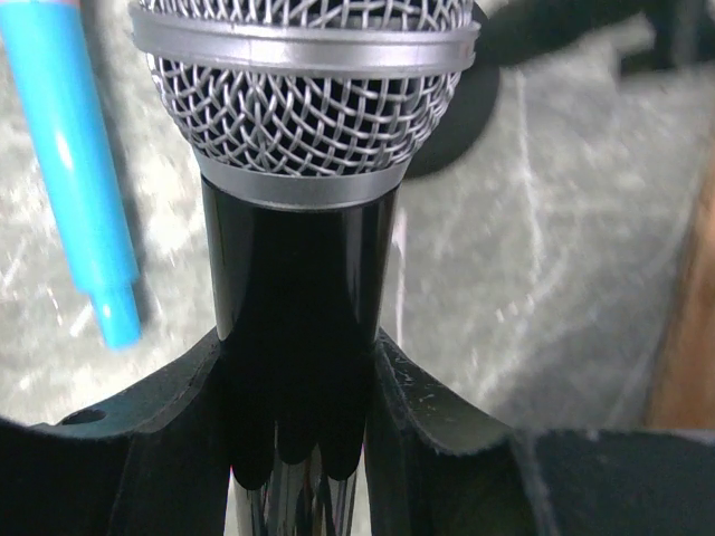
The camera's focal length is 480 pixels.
Find the microphone and give the pixel.
=> (299, 99)
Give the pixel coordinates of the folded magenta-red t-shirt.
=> No folded magenta-red t-shirt in view, so I can't say.
